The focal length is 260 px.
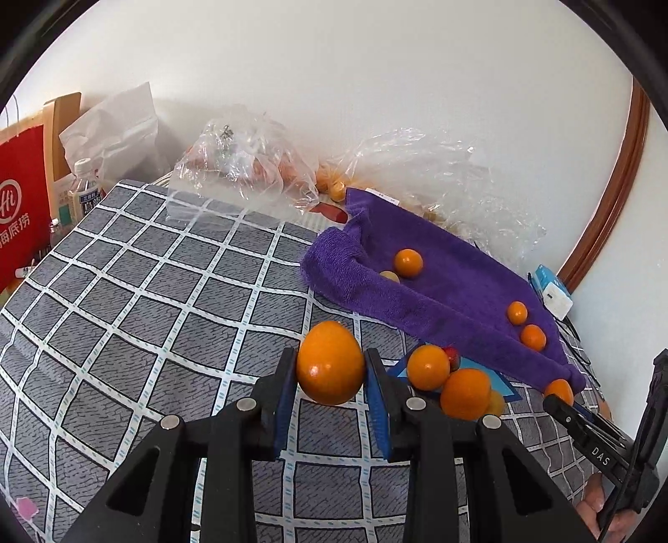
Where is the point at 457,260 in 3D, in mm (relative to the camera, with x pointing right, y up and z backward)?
(197, 45, -361)

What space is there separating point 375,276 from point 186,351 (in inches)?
5.65

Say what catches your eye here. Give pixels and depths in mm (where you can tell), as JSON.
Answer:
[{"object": "towel", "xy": [439, 284], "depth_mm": 290}, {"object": "bottle", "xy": [83, 188]}, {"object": "smooth egg-shaped orange fruit", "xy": [330, 361], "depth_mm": 101}, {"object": "red bag", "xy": [20, 217]}]

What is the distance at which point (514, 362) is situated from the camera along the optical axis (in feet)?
0.679

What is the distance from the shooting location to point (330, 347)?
0.105 m

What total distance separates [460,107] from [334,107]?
0.241 metres

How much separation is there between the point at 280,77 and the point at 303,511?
558 mm

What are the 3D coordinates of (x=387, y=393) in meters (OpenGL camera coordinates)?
(0.020, -0.036, -0.084)

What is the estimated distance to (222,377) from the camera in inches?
5.24

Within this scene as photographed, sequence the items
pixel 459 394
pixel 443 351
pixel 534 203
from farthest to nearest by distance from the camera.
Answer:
pixel 534 203 → pixel 443 351 → pixel 459 394

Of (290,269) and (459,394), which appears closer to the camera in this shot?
(459,394)

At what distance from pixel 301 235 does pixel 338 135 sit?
0.272 m

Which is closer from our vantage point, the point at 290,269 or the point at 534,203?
the point at 290,269

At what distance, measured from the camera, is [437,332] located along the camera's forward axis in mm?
207

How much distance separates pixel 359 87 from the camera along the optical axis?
0.351m

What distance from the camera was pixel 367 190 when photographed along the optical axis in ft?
1.248

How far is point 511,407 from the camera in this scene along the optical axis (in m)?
0.188

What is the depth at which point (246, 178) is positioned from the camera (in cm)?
27.0
